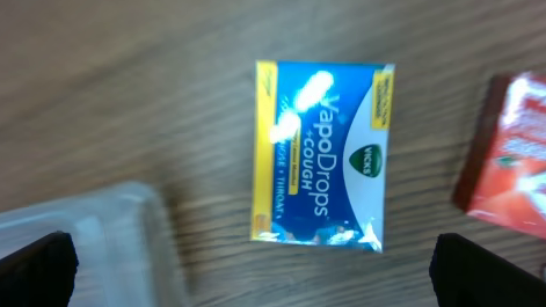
**Question:** If a level laser beam moves downward across the image from its top, which of the red packet located at (541, 178) or the blue-and-yellow packet located at (322, 100) does it cross first?
**Answer:** the blue-and-yellow packet

**Question:** To get the blue-and-yellow packet located at (322, 100) sliding toward the red packet located at (541, 178), which side of it do I hit, left or right, camera view?
**Answer:** left

**Question:** To set a block down between the blue-and-yellow packet located at (322, 100) and the red packet located at (541, 178) in the image, which side of the blue-and-yellow packet located at (322, 100) should it go on, right or left?
**Answer:** right

**Question:** With a dark bar growing down from the image's top, would the blue-and-yellow packet located at (322, 100) stay uncovered longer than the red packet located at (541, 178)?
**Answer:** no

